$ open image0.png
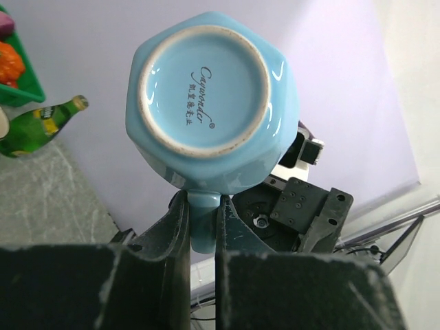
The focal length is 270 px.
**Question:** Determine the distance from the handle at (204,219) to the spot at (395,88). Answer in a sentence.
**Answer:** The segment joining the handle at (204,219) and the spot at (395,88) has a length of 86.4 centimeters.

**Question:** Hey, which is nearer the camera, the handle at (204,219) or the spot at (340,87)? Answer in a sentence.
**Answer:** Of the handle at (204,219) and the spot at (340,87), the shallower in depth is the handle at (204,219).

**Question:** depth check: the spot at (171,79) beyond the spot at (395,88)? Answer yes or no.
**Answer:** no

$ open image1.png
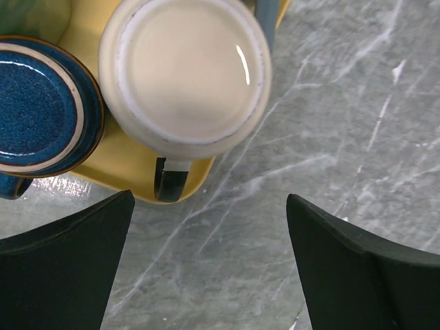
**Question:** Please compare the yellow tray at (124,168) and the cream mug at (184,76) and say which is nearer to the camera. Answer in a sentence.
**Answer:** Measured from the camera, the closer of the yellow tray at (124,168) and the cream mug at (184,76) is the cream mug.

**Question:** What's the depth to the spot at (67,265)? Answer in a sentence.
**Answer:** The distance from the camera to the spot at (67,265) comes out to 8.7 centimeters.

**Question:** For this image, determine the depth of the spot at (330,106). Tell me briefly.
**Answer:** The scene depth at the spot at (330,106) is 25.4 centimeters.

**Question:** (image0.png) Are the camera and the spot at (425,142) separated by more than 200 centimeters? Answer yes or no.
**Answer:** no

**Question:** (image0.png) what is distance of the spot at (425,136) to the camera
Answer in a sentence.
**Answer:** The estimated depth of the spot at (425,136) from the camera is 80.8 centimeters.

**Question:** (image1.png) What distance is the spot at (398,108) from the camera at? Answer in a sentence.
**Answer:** From where the picture was taken, the spot at (398,108) is about 28.2 centimeters away.

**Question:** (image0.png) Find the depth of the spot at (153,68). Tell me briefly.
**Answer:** The spot at (153,68) sits 10.0 centimeters from the camera.

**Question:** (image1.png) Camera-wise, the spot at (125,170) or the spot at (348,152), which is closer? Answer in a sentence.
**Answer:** For the spot at (125,170) versus the spot at (348,152), closer to the camera is the spot at (125,170).

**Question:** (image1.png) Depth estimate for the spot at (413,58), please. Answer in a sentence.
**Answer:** The distance between the lens and the spot at (413,58) is 27.4 centimeters.

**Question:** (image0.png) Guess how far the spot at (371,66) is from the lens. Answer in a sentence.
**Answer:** The estimated depth of the spot at (371,66) from the camera is 73.4 centimeters.

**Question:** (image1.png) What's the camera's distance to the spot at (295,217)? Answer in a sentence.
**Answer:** By my estimate, the spot at (295,217) is 12.9 centimeters from the camera.

